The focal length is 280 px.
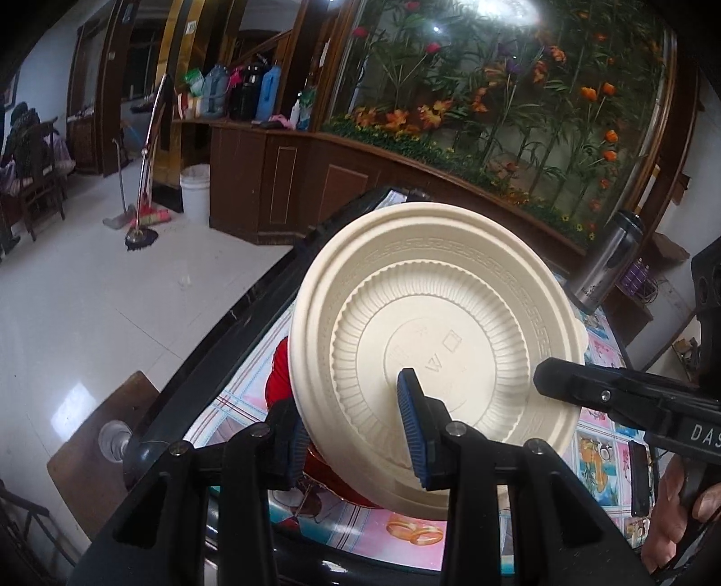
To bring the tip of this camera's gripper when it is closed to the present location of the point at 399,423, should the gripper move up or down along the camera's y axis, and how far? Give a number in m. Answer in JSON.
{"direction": "down", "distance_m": 0.021}

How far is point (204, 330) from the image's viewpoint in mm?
1102

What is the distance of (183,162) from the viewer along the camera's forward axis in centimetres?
149.7

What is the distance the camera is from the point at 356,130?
1246 millimetres

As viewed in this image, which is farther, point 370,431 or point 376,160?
point 376,160

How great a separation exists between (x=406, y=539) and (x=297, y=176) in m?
1.613

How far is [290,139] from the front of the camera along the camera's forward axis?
4.103 ft

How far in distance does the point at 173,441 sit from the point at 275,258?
4.934ft

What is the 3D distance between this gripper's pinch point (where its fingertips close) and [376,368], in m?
0.009

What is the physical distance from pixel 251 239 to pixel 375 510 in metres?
1.689

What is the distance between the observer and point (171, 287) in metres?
1.217

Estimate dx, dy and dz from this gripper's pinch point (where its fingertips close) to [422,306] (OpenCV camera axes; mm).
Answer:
(34, -33, 18)

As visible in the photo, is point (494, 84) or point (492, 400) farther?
point (494, 84)

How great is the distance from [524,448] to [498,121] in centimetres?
149.9

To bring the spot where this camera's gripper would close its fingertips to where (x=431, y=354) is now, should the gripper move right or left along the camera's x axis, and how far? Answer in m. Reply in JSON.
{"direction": "right", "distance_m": 0.038}

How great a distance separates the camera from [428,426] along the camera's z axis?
0.080 meters

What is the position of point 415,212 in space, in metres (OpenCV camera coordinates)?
(0.028, -0.046, 0.131)

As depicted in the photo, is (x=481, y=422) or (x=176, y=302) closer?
(x=481, y=422)

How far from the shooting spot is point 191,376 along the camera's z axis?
0.227m

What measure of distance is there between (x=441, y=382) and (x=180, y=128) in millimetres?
2119

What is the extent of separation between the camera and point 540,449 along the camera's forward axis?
6.1cm

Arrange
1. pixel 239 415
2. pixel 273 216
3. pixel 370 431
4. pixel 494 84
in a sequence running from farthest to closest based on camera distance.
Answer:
pixel 273 216
pixel 494 84
pixel 239 415
pixel 370 431

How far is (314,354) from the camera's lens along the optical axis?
94 millimetres

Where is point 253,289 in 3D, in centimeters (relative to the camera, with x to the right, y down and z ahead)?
(-13.9, -1.9, 34.5)

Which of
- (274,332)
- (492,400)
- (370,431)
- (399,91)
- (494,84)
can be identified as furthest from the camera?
(399,91)

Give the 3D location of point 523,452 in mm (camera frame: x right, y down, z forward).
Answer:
(49, 45, 64)

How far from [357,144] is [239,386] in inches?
53.02
